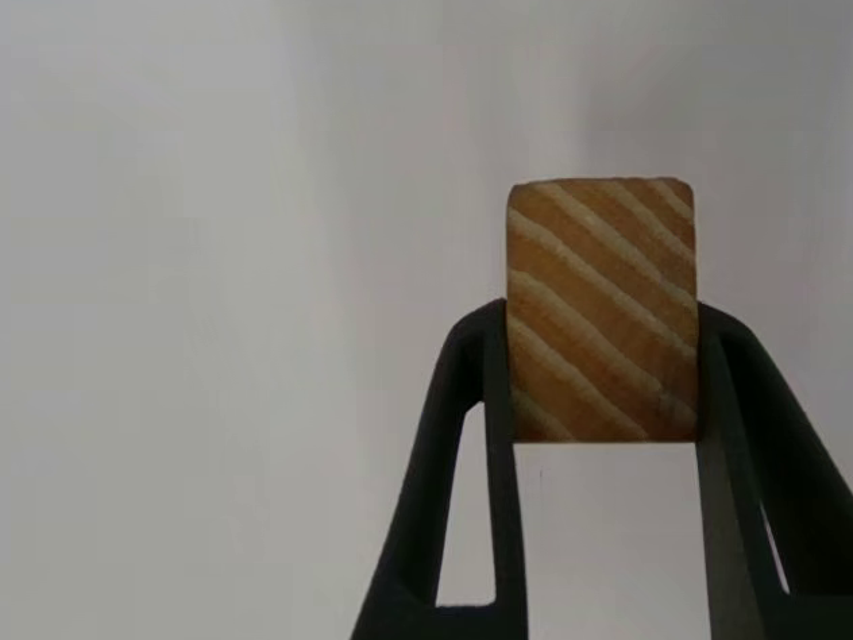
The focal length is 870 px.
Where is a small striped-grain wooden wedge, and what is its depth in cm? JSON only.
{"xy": [603, 312], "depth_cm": 11.6}
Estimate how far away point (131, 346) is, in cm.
24.9
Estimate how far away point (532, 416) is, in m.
0.119
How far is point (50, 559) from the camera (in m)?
0.311
